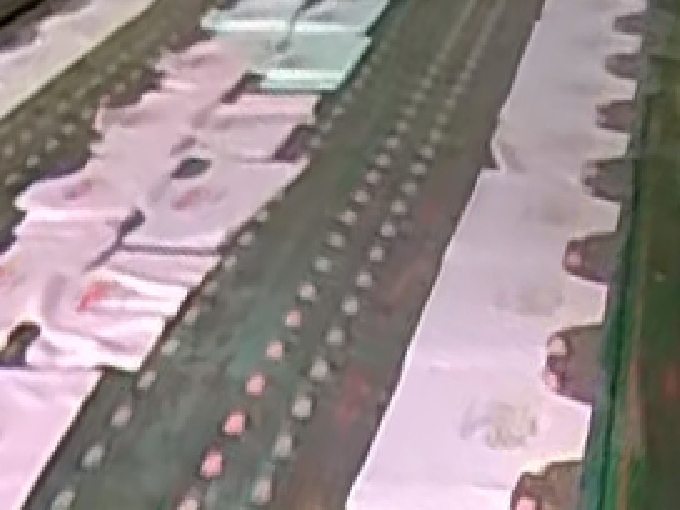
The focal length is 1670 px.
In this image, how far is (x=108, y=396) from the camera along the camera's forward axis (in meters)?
1.436

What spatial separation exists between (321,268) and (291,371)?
0.219 meters

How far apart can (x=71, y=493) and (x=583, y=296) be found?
575mm

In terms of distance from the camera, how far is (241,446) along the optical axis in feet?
4.389

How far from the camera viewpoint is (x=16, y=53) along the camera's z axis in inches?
108.61

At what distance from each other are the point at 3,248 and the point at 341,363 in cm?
53.7

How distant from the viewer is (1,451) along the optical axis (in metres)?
1.351

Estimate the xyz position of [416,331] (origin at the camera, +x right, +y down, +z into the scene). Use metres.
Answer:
(0.072, 0.073, 1.592)

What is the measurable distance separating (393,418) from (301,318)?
0.729 ft

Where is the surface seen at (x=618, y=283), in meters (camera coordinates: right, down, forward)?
(0.275, 0.030, 1.689)

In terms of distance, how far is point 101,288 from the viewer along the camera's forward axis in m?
1.698

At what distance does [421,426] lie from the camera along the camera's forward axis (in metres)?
1.394

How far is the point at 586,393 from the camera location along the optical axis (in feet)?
4.595

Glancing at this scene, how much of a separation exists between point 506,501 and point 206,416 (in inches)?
10.86

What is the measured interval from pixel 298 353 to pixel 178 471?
239 millimetres

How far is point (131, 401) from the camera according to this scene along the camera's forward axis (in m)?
1.428

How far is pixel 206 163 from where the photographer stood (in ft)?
6.910

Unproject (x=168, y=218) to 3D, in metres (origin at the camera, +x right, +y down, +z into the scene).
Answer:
(-0.196, -0.042, 1.908)
